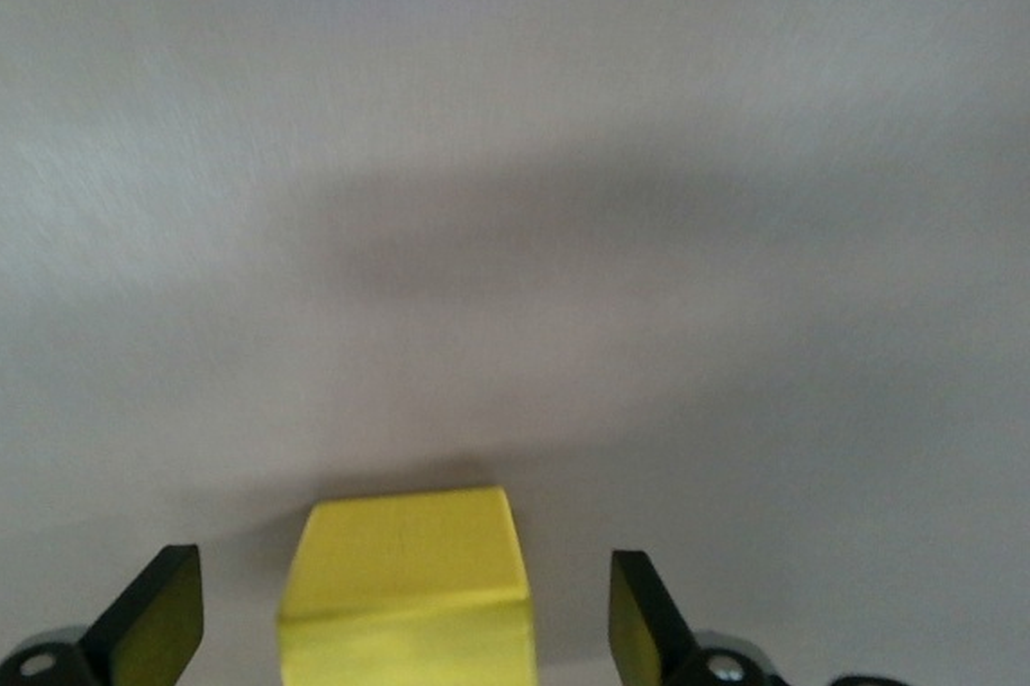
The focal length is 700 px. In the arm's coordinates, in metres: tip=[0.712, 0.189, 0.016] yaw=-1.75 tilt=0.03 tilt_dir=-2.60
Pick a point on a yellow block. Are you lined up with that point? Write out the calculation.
Yellow block: at (409, 618)
Where the gripper would land: (412, 567)
Error right in the image ~ 0.001 m
Error up in the image ~ 0.006 m, after correcting for the viewing angle (in raw pixels, the point is below the landing spot)
Image right, in the arm's axes = (cos(yaw), sin(yaw)) = (cos(-1.75), sin(-1.75)) = (-0.178, -0.984)
Image up, in the arm's axes = (-sin(yaw), cos(yaw)) = (0.984, -0.178)
Move = error right * image right + error up * image up = 0.001 * (-0.178, -0.984) + 0.006 * (0.984, -0.178) = (0.006, -0.002) m
Goal = tip + move = (0.712, 0.189) + (0.006, -0.002) = (0.718, 0.187) m
Distance to move = sqrt(0.006**2 + (-0.002)**2) = 0.006 m
Lined up (within 0.02 m)? 0.006 < 0.02, so yes
